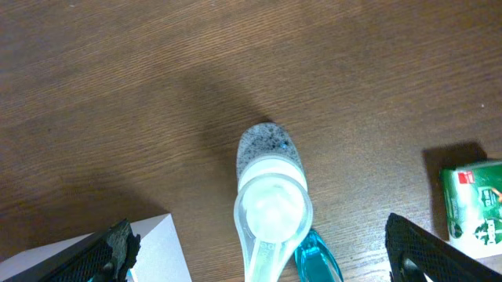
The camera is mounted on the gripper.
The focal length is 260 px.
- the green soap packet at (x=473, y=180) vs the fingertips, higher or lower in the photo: higher
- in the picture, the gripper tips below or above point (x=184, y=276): above
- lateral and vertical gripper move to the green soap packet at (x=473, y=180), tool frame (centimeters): right 20.8, down 6.0
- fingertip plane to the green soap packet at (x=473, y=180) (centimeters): 12.7
